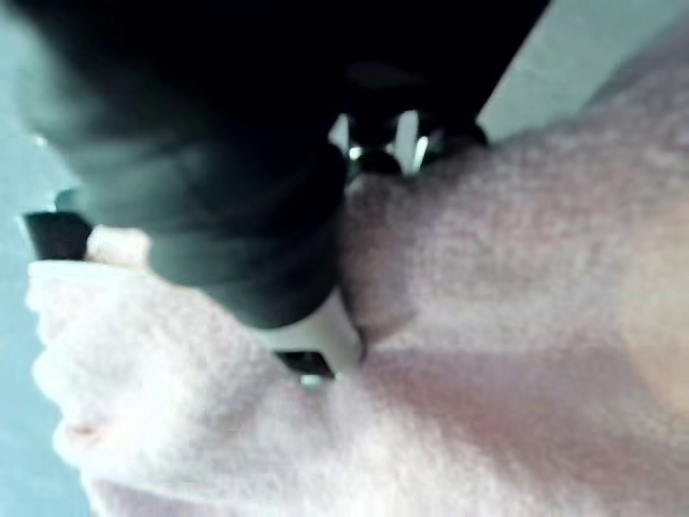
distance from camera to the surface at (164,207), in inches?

I'd estimate 2.4 in.

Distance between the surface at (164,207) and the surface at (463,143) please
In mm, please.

Estimated: 102 mm.

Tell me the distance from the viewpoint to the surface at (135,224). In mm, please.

Its depth is about 62 mm.

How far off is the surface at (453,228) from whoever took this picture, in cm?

Somewhere near 11.8 cm.

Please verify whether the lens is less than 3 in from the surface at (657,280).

No.

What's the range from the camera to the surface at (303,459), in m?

It's about 0.140 m away.

